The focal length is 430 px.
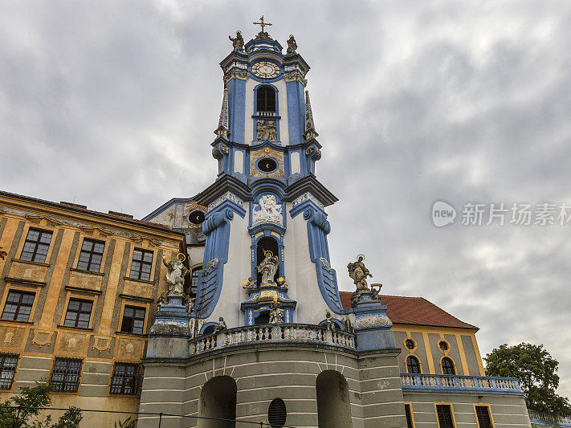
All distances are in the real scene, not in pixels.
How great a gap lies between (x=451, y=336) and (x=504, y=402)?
211 inches

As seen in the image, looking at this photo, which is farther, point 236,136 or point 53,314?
point 236,136

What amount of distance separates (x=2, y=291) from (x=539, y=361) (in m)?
36.2

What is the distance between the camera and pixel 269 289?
78.7ft

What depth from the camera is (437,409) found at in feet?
81.0

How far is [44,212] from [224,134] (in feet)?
41.1

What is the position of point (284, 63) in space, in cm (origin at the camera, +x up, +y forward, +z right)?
(1242, 3594, -7)

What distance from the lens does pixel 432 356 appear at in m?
29.1

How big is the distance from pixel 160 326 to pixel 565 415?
30.7 meters

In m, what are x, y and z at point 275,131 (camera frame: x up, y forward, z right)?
(6.08, 31.93, -0.77)

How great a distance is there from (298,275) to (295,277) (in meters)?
0.25

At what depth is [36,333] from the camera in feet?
66.9

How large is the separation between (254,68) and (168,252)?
1779cm

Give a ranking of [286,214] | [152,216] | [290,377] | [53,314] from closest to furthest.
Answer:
[290,377] → [53,314] → [286,214] → [152,216]

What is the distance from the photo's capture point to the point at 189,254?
3128 centimetres

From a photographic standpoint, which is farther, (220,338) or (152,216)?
(152,216)

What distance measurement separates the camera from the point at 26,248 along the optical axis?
73.1 feet

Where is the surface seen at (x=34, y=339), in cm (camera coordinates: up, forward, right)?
(-580, 2022, -1164)

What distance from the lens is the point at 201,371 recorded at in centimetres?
1916

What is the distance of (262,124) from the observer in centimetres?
3208

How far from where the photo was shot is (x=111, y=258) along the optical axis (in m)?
23.8

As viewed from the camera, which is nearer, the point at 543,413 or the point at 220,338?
the point at 220,338

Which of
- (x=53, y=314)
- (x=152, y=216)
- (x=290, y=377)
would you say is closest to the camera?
(x=290, y=377)
